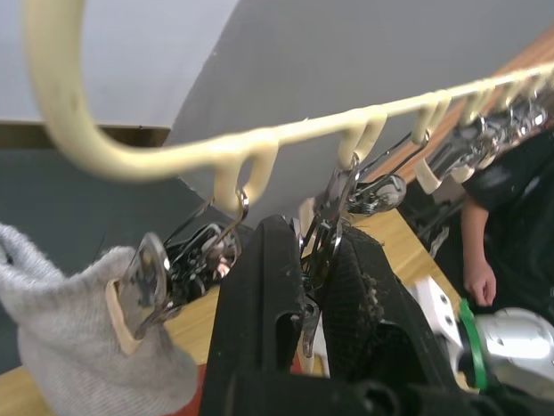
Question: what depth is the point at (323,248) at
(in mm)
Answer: 86 mm.

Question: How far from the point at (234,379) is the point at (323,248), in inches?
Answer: 1.7 in.

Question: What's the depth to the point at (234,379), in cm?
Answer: 5.0 cm.

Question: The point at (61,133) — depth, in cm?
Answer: 6.5 cm.

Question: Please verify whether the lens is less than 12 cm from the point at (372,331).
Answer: Yes.

